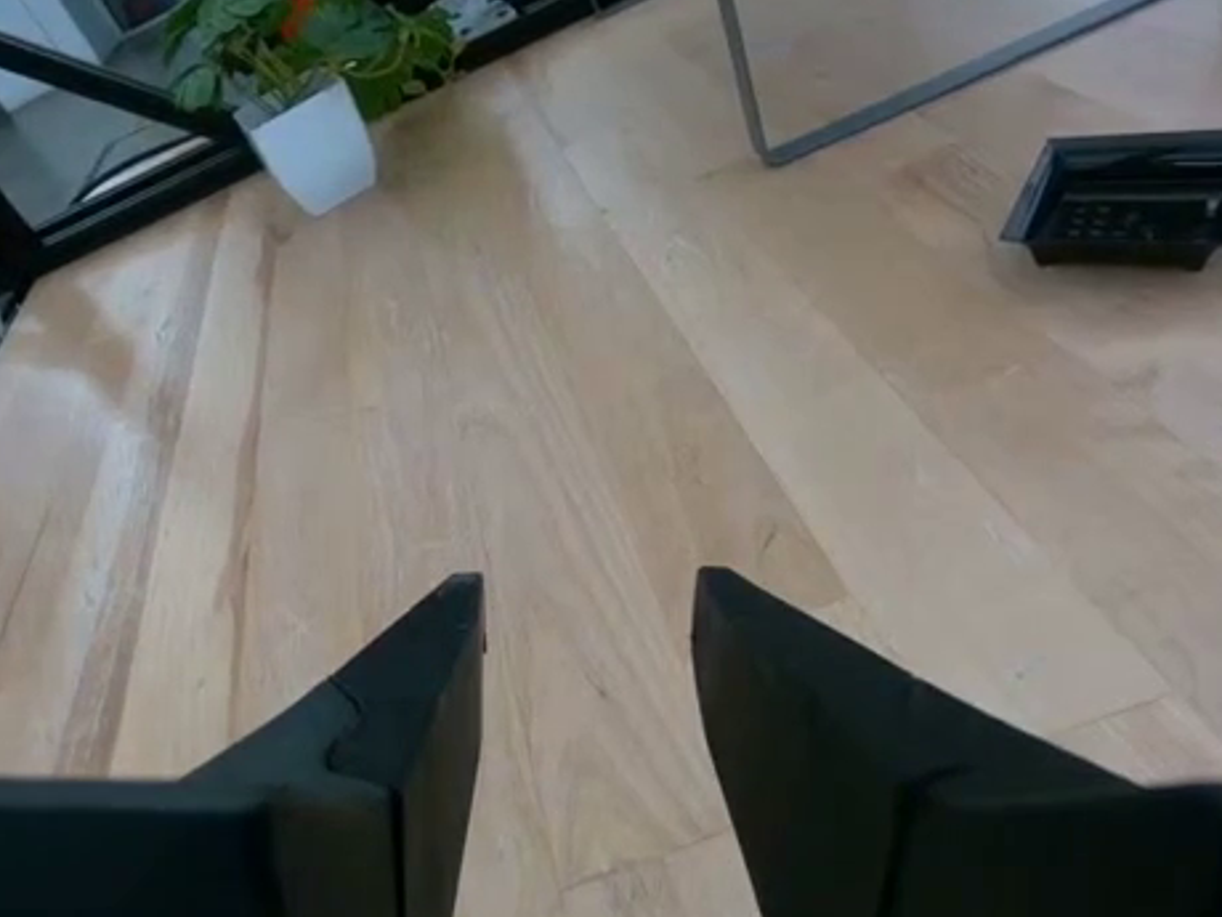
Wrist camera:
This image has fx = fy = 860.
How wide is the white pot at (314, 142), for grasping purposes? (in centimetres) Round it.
The white pot at (314, 142) measures 6 cm across.
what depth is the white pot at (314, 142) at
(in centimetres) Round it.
The range from the camera to the white pot at (314, 142) is 53 cm.
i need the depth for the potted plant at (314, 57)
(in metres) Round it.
The camera is separated from the potted plant at (314, 57) by 0.51 m.
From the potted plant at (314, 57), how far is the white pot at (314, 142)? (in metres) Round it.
The 3D distance between the potted plant at (314, 57) and the white pot at (314, 142) comes to 0.05 m.
